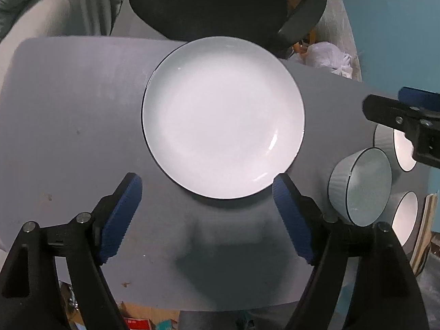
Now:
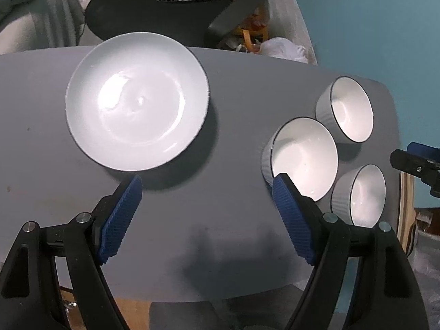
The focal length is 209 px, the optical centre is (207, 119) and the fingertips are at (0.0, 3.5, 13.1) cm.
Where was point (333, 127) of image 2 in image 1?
[391, 156]
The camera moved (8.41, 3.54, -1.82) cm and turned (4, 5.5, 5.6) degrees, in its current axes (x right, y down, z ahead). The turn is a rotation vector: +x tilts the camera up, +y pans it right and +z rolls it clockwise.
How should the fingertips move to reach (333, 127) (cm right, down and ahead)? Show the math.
Same point in image 1: (391, 156)
Lens distortion: too large to triangulate
Depth ~ 26.9 cm
Right of the camera ~ 18.7 cm
Down from the camera ~ 1.2 cm
From the fingertips = (right, down, depth) - fingertips = (18.7, 1.2, 26.9) - (0.0, 3.5, 13.1) = (18.7, -2.3, 13.8) cm
Between the fingers? no
